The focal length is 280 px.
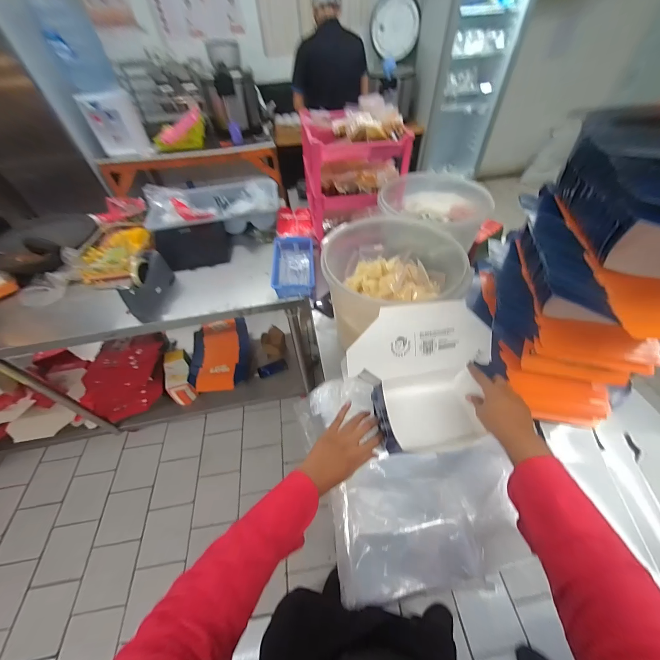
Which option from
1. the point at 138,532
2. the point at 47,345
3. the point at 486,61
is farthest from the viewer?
the point at 486,61

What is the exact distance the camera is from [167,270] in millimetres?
913

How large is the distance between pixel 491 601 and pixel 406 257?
1.220m

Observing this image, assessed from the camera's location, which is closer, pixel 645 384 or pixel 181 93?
pixel 645 384

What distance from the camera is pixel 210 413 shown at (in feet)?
4.563

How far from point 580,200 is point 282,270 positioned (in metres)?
0.748

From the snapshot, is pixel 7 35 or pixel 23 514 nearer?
pixel 23 514

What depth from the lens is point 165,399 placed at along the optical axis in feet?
4.228

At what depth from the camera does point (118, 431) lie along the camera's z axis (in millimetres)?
1274

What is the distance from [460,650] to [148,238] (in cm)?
173.9

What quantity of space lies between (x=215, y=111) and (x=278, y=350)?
5.426ft

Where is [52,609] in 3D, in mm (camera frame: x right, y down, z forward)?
(-989, 996, 987)

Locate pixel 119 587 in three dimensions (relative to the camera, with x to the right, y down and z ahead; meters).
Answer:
(-0.783, 0.957, 1.029)

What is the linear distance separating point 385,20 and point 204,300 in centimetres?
223.6

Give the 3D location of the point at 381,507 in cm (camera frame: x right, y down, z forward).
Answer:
(8.8, 30.3, 47.2)

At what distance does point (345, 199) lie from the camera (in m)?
0.929

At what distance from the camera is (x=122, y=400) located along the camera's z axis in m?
1.184

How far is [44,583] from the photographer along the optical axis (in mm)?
1030

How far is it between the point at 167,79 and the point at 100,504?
2.426 meters

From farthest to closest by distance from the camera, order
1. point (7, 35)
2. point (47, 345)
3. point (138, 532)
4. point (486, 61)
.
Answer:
1. point (486, 61)
2. point (7, 35)
3. point (138, 532)
4. point (47, 345)

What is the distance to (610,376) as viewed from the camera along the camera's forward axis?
0.506 m

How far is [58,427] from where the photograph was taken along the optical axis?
1185 millimetres

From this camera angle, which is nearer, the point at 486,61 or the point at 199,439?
the point at 199,439
